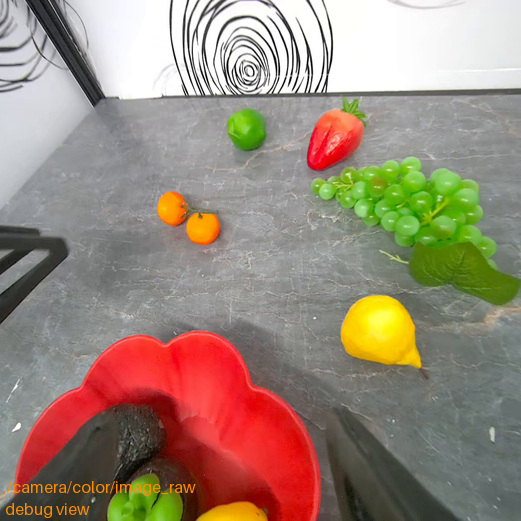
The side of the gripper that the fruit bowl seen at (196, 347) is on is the left.
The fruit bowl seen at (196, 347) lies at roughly 260 mm from the camera.
